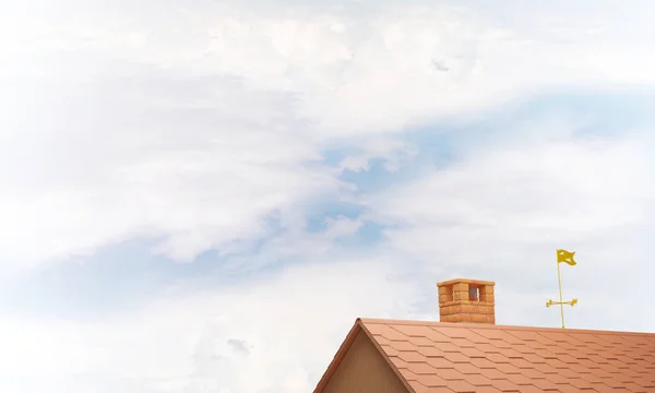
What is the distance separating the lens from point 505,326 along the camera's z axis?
1797cm

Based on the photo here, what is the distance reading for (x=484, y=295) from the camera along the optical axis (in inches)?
757

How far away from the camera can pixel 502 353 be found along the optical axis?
53.9 feet

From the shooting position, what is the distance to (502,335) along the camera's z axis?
685 inches

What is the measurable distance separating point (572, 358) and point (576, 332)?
1.88 meters

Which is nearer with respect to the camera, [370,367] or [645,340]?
[370,367]

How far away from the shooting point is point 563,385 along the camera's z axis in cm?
1595

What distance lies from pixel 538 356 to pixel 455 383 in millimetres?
3424

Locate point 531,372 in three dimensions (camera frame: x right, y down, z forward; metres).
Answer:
(4.28, 3.70, 15.97)

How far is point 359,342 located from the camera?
1574cm

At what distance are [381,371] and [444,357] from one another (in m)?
1.33

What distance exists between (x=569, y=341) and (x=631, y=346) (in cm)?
231

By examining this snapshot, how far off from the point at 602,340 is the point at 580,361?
227 centimetres

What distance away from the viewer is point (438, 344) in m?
15.7

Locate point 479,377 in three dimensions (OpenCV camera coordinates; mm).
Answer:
(2998, 3557, 14969)

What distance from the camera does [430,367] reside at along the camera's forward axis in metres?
14.6

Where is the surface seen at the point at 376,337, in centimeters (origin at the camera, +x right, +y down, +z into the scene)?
(96, 279, 1502)

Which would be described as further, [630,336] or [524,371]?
[630,336]

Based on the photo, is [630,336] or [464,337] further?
[630,336]

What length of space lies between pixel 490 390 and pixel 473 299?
4.72m

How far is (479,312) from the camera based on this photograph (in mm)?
18906
